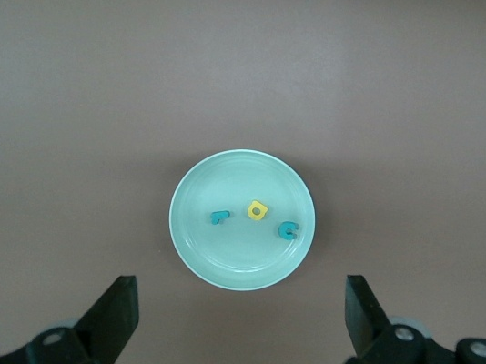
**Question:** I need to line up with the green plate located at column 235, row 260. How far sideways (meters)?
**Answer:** 0.033 meters to the left.

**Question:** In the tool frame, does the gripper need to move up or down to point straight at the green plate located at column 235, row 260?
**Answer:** Down.

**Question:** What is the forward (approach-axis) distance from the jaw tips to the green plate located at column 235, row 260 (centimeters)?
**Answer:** Approximately 33.1 centimeters.

